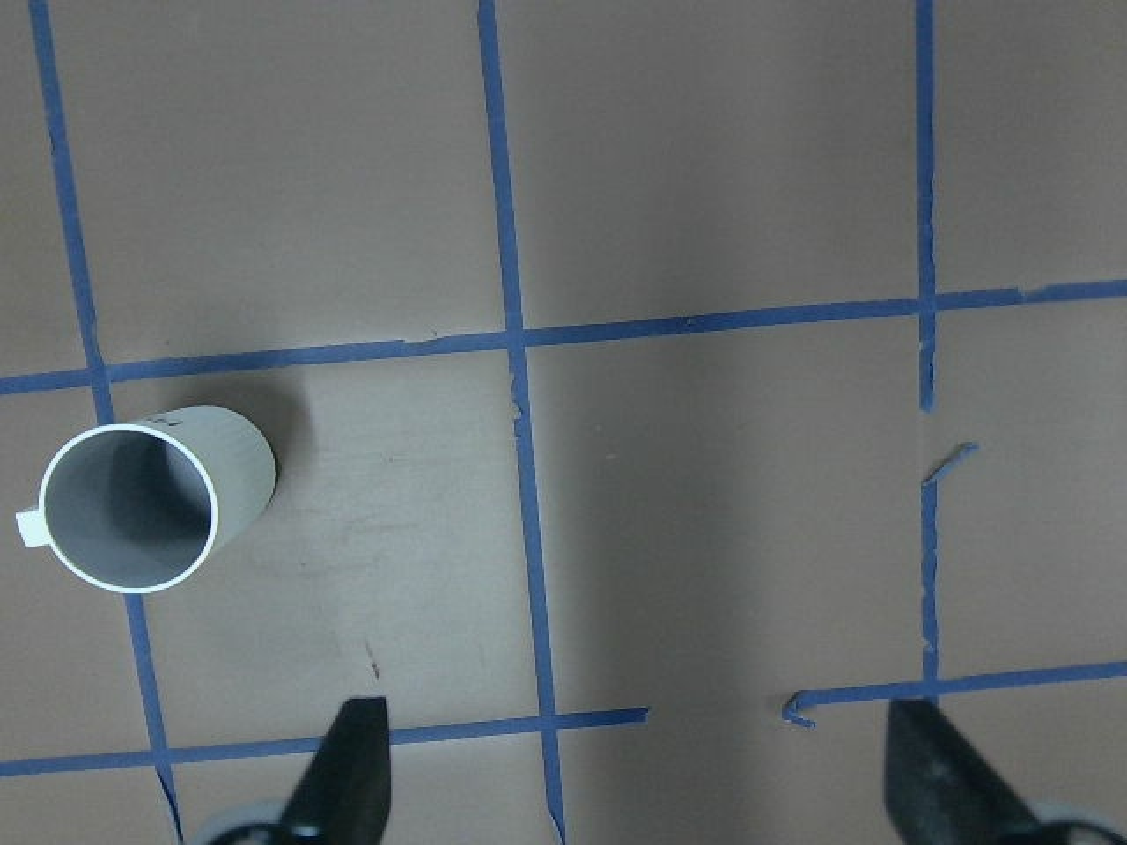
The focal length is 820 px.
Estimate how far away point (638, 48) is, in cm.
44.5
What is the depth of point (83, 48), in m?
0.436
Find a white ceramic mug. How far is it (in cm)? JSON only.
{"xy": [143, 497], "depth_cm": 46.0}
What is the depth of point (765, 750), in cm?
51.2
